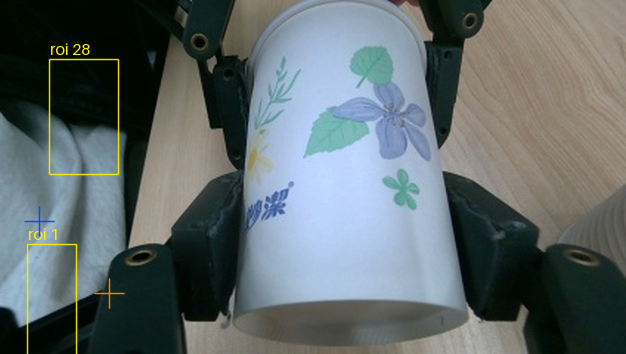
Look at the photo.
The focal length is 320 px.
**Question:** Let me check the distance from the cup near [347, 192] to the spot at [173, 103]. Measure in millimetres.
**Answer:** 254 mm.

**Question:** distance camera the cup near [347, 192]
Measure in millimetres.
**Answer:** 62 mm.

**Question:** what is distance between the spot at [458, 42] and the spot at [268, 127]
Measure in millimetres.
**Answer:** 75 mm.

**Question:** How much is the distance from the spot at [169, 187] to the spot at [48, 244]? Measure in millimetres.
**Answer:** 74 mm.

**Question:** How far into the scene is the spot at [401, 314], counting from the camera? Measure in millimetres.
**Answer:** 68 mm.

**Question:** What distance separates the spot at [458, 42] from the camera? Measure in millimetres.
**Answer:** 106 mm.

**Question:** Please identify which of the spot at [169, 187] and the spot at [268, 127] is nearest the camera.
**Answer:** The spot at [268, 127].

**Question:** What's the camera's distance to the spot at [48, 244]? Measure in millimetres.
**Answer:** 184 mm.

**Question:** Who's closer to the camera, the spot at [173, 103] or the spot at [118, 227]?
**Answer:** The spot at [118, 227].

